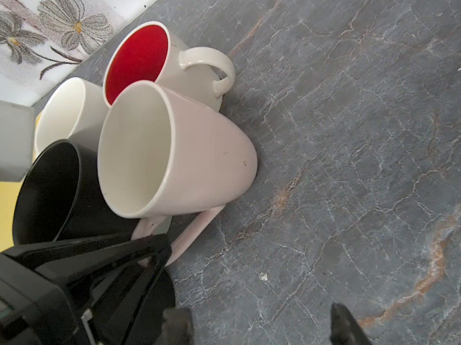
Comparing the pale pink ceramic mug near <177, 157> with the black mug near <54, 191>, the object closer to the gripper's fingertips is the pale pink ceramic mug.
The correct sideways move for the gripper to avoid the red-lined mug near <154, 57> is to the right.
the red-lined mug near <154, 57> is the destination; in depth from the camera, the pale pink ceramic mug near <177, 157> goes farther
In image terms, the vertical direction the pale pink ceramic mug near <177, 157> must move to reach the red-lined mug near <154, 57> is up.
